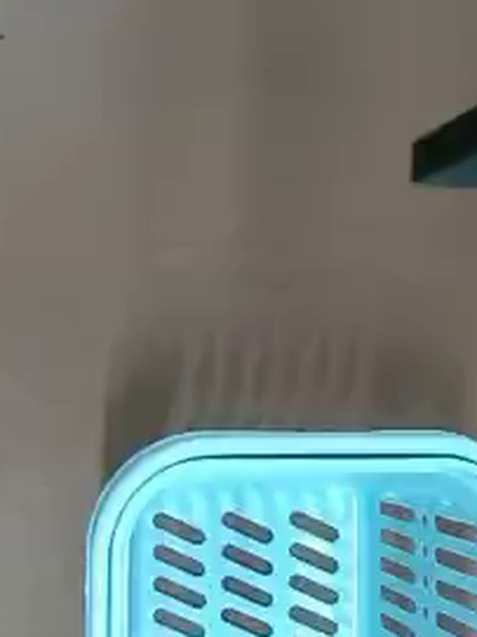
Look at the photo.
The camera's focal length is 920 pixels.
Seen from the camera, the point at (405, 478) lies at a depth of 21.7 inches.
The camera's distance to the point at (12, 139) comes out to 24.0 inches.
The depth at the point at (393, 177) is 26.2 inches.
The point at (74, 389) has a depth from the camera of 23.9 inches.
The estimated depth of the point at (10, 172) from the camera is 23.9 inches.
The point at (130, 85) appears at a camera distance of 24.8 inches.
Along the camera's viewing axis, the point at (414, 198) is 26.2 inches out.
